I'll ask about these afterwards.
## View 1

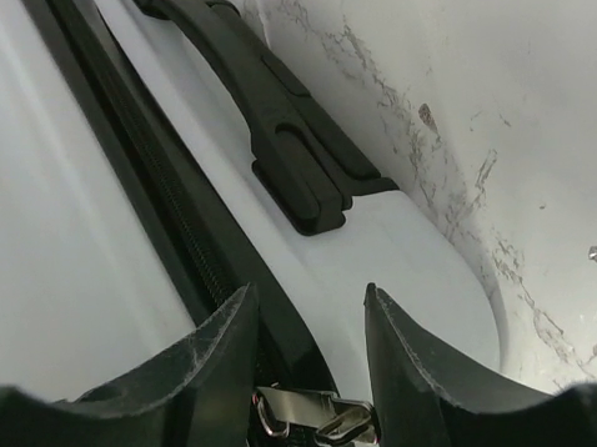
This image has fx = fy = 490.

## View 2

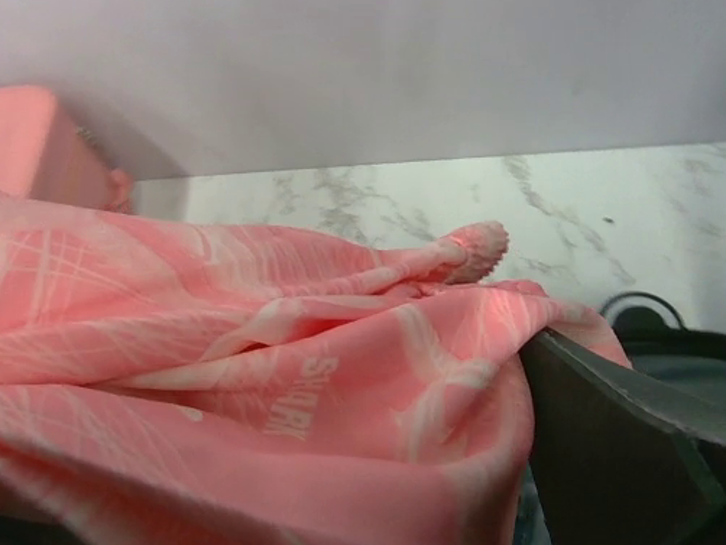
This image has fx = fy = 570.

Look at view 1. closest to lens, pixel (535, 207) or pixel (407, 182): pixel (535, 207)
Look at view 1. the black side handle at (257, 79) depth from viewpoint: 0.217 m
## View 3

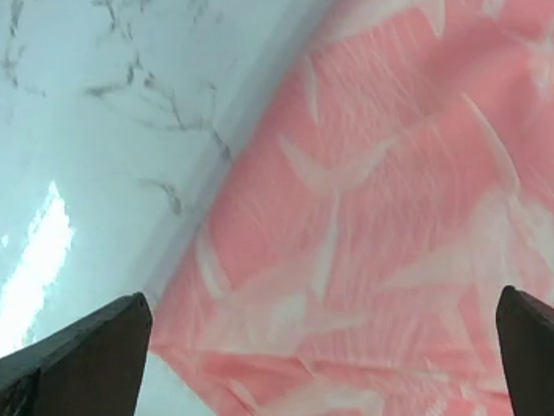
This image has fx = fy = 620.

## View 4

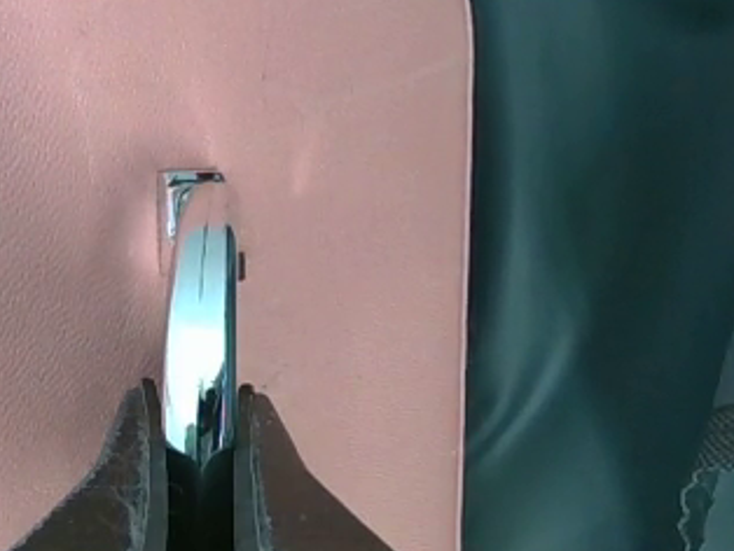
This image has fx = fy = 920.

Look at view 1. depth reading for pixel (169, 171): 0.188 m
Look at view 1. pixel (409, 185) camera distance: 0.247 m
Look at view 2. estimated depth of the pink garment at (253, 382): 0.093 m
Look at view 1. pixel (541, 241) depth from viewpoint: 0.193 m
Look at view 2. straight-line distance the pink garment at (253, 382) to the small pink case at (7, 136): 0.372 m
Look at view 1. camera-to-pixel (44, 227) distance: 0.163 m
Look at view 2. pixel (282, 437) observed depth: 0.092 m
